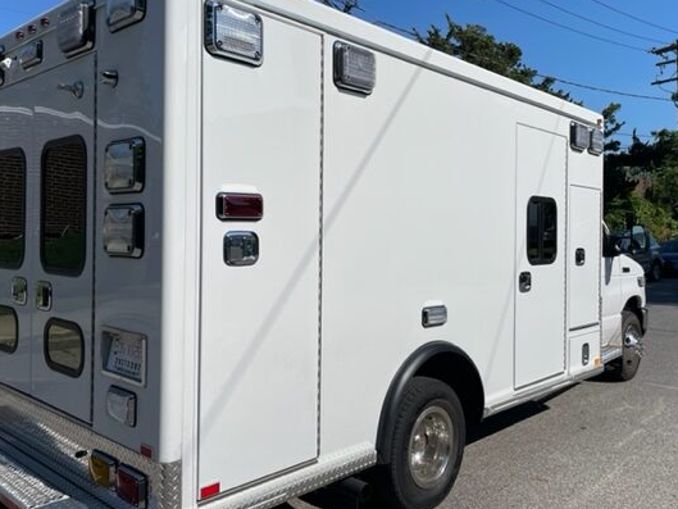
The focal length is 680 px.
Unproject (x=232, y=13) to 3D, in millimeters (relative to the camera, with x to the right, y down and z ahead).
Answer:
(-449, -1017, 2851)

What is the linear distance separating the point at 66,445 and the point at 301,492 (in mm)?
1206

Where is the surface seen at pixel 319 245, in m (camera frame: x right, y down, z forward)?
(-0.09, -0.04, 3.28)

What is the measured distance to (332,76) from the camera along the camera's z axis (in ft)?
10.9

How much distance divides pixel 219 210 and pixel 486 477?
2.91 m

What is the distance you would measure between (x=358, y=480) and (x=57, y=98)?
2478 mm

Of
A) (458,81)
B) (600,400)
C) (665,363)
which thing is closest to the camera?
(458,81)

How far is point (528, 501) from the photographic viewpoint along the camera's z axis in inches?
167

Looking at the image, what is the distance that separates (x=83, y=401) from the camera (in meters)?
3.19

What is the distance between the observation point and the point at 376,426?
363 centimetres

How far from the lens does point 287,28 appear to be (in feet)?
10.2

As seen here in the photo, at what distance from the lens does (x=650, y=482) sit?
4.58 metres

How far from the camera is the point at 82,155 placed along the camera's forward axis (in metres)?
3.19

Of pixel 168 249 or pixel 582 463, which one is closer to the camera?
pixel 168 249

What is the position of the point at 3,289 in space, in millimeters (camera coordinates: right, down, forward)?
(-1924, 198, 3891)

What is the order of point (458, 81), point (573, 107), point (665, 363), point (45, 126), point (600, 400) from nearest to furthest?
point (45, 126) → point (458, 81) → point (573, 107) → point (600, 400) → point (665, 363)

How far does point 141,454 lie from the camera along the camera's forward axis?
276 centimetres

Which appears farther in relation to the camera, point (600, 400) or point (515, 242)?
point (600, 400)

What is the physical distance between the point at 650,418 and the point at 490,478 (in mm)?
2331

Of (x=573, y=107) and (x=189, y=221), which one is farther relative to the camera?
(x=573, y=107)

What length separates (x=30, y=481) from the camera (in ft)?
10.7

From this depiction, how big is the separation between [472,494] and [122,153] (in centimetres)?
303

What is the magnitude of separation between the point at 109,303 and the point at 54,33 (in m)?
1.40
